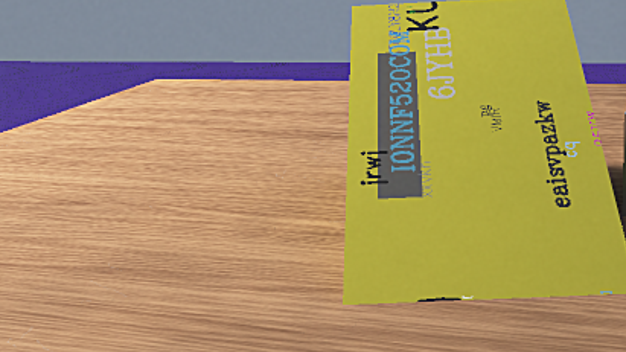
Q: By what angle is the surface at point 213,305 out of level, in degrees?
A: around 0°
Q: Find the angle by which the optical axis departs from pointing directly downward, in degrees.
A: around 75°
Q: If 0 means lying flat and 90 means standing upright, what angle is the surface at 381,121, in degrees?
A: around 26°
